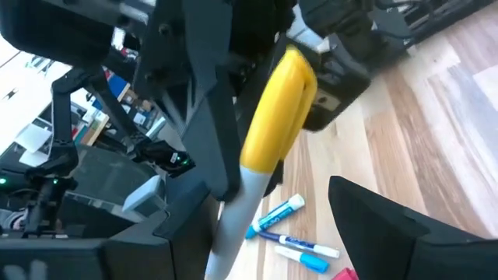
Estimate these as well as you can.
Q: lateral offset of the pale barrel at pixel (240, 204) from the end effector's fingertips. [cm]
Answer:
1.4 cm left.
